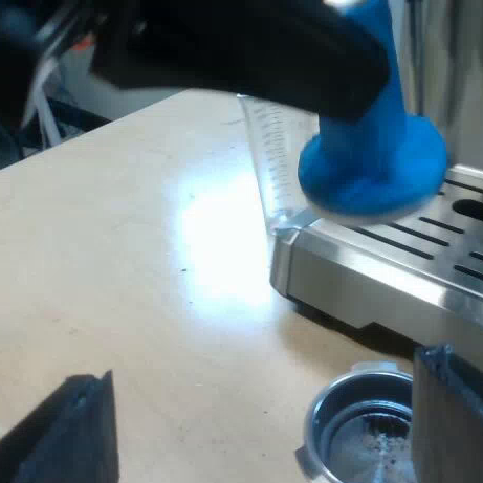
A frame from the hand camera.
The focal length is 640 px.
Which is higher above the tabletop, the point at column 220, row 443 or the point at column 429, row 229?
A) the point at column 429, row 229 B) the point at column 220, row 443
A)

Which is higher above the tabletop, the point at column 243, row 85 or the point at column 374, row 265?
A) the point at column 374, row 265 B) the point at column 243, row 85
B)

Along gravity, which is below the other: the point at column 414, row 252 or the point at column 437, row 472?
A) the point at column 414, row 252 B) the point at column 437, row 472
A)

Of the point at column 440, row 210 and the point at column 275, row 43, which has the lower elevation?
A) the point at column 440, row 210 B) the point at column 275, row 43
A)

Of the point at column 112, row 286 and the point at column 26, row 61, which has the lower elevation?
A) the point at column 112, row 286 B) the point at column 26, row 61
A)

